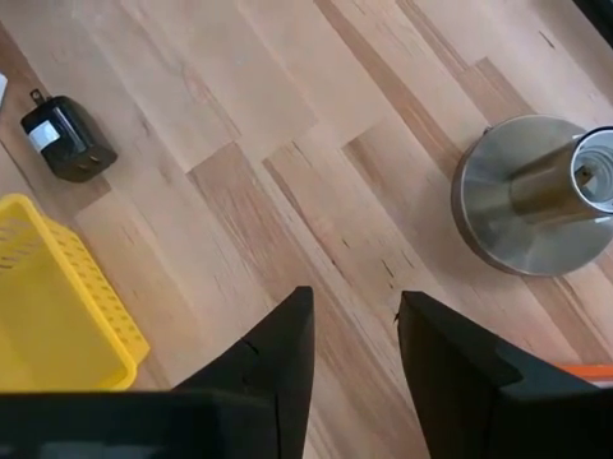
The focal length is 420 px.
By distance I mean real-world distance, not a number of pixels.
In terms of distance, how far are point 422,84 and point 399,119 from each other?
2.9 centimetres

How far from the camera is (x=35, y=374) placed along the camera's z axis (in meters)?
0.260

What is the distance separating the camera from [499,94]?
0.270 m

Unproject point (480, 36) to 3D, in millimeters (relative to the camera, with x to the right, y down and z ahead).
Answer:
(118, -131, 275)

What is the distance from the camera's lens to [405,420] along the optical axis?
0.819ft

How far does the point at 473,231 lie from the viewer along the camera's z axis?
0.812ft

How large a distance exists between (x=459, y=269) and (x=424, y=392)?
0.620 ft

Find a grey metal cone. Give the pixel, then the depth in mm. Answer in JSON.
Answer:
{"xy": [544, 191], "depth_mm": 211}

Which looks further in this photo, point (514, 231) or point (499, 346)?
point (514, 231)

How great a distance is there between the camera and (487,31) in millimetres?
275

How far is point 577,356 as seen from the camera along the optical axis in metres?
0.249

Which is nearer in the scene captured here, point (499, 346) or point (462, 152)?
point (499, 346)

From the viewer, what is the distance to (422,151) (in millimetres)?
268

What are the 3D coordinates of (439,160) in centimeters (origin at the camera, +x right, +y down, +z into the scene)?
(8.7, -4.5, 26.7)

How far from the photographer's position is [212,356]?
25.9 centimetres

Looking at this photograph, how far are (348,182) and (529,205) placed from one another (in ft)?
0.353

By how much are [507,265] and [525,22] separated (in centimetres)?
16.8
